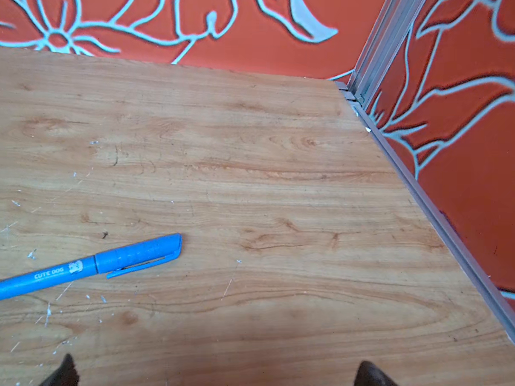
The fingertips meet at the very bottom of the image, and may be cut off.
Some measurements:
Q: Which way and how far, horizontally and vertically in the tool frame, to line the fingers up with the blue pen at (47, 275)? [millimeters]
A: 101 mm to the left, 23 mm down
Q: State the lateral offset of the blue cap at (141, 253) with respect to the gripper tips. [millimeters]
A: 47 mm to the left
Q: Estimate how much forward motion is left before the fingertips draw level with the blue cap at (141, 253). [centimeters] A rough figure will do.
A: 10 cm
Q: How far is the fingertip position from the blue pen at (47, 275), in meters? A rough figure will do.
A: 0.13 m
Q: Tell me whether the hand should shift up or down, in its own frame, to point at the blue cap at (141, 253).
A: down
